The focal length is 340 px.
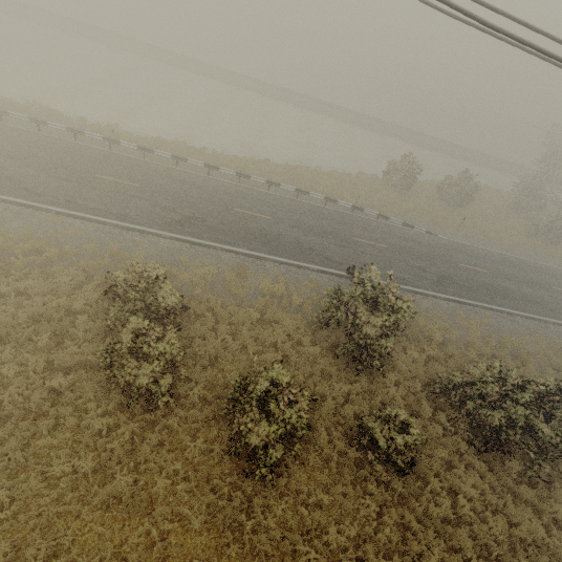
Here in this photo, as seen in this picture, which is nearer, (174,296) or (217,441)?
(217,441)

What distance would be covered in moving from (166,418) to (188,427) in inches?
28.3

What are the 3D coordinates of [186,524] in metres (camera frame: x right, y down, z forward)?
(-2.30, 5.97, 8.45)

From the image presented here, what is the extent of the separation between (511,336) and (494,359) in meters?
2.94

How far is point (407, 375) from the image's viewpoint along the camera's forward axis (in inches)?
526

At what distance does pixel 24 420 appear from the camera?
9372mm

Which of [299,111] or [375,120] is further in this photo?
[375,120]

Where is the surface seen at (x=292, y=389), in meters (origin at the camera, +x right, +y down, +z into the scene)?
(0.31, 2.85, 8.87)

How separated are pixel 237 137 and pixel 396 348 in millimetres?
24658

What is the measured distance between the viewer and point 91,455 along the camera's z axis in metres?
8.68

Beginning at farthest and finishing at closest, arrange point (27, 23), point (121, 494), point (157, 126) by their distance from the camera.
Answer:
point (27, 23) > point (157, 126) > point (121, 494)

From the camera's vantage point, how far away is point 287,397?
369 inches

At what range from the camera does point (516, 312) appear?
61.9ft

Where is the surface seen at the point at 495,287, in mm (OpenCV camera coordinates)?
(13447, 418, 20273)

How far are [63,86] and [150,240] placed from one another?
2352 centimetres

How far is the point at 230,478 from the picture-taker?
363 inches

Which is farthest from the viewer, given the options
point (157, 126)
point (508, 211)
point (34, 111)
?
point (508, 211)

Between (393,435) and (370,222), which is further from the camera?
(370,222)
